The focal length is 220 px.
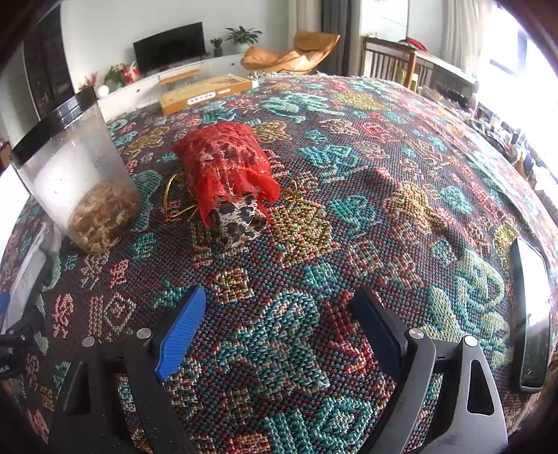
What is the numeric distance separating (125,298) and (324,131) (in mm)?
270

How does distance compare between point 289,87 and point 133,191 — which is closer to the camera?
point 133,191

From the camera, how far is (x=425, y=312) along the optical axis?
10.7 centimetres

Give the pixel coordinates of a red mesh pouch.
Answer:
[227,167]

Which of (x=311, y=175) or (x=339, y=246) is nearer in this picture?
(x=339, y=246)

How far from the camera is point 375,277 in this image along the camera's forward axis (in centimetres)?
12.5

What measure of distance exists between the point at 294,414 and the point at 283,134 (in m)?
0.260

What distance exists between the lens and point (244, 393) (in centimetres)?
8.8

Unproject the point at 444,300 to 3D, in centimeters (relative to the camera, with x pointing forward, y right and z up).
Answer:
(10.8, 11.5, -4.7)

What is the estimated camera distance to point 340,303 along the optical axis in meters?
0.118

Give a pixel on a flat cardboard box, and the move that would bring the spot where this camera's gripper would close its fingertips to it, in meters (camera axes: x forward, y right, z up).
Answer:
[206, 93], offset (0.208, -0.135, 0.303)

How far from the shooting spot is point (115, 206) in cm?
14.2

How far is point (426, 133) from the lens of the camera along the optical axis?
26.3 centimetres

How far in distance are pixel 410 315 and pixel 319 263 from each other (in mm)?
69

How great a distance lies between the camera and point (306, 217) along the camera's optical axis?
0.519 ft

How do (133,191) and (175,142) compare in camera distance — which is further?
(175,142)

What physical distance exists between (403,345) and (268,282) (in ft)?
0.279

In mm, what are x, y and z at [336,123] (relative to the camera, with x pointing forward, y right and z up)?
(257, 82, 145)

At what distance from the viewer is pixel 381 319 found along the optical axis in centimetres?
8.0

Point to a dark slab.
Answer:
[530, 314]
